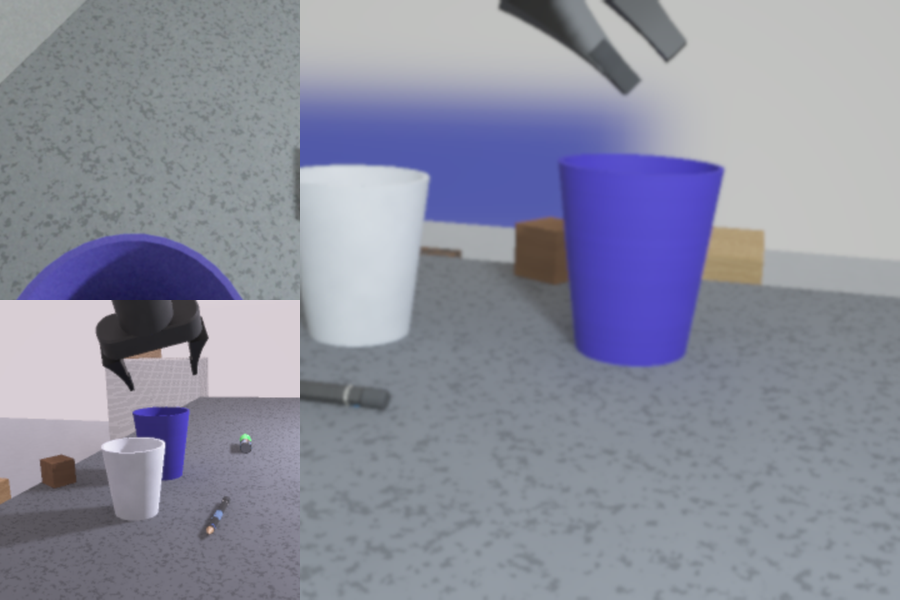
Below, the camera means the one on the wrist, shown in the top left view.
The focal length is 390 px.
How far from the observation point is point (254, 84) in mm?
377

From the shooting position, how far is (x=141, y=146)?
313 millimetres

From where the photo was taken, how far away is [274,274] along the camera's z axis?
26.6cm

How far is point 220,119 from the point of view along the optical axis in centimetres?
34.3

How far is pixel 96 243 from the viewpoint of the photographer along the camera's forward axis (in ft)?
0.501

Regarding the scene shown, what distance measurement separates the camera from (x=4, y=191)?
10.81 inches

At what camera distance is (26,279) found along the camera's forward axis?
24.3 centimetres

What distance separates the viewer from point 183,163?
309mm

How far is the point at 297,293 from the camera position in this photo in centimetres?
26.0
